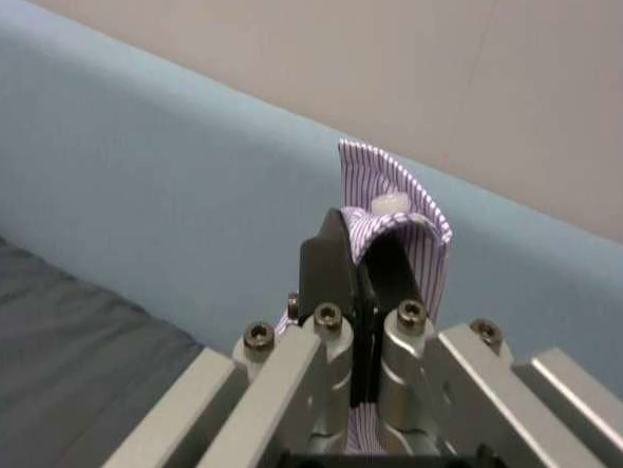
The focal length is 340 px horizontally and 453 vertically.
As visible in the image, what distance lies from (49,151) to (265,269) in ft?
1.611

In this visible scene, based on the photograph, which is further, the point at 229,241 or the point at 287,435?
the point at 229,241

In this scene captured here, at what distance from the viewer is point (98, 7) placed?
684 millimetres

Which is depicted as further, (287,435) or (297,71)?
(297,71)

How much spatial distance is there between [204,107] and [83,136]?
0.869 ft

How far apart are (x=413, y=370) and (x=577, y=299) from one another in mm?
519

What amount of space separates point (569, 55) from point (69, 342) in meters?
0.878

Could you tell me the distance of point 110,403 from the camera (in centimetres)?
52.8

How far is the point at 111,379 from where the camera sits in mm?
558

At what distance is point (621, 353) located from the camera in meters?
0.472

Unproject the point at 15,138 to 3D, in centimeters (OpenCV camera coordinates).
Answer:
(-61.8, -14.9, 70.8)

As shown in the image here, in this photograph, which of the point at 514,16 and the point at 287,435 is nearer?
the point at 287,435

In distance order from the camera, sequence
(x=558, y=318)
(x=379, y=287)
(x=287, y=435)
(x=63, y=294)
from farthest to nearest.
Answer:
(x=63, y=294), (x=558, y=318), (x=379, y=287), (x=287, y=435)

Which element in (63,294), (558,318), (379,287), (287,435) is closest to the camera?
(287,435)

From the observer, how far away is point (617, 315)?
1.518 feet

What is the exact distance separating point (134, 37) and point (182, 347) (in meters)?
0.477

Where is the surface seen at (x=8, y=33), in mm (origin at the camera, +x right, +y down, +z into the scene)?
(-596, -297, 671)

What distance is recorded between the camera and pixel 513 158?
1.888 feet

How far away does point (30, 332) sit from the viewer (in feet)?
1.928

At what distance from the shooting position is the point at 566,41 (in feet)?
1.651

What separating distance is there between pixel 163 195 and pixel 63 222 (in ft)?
0.860

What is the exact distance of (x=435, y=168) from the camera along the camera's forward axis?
61.4cm

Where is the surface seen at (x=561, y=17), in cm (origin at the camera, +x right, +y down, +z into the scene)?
(36.2, -23.5, 49.5)
